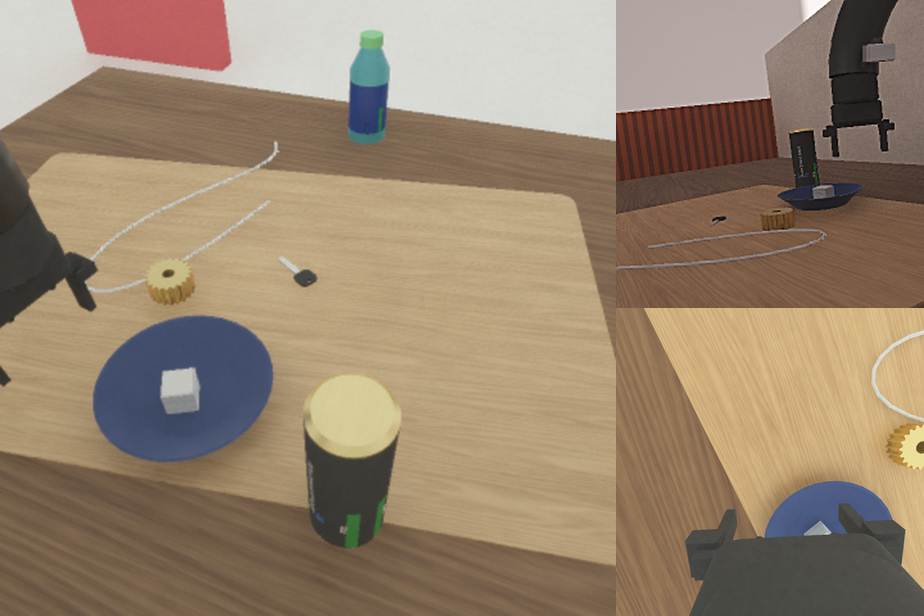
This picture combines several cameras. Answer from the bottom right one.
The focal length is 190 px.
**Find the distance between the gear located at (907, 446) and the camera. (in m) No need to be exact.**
0.19

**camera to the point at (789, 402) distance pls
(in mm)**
199

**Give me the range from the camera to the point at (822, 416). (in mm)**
203

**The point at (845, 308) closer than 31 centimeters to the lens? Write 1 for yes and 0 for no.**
1

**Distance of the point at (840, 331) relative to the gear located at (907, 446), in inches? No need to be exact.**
5

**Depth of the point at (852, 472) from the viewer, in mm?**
218

